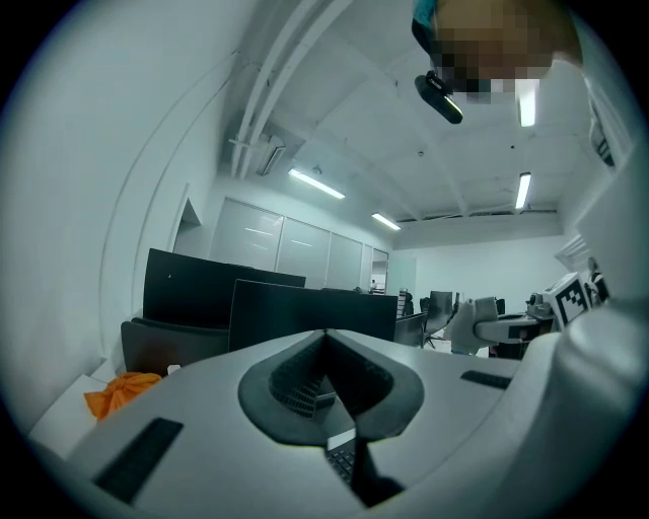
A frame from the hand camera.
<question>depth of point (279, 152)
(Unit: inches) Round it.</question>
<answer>85 in.</answer>
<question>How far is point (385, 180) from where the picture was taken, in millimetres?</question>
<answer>3216 mm.</answer>
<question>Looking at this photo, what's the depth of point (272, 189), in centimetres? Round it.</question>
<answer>284 cm.</answer>
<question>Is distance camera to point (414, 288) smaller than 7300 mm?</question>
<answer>Yes.</answer>
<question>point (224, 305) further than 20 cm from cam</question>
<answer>Yes.</answer>
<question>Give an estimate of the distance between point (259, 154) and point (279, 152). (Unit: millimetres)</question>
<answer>339 mm.</answer>
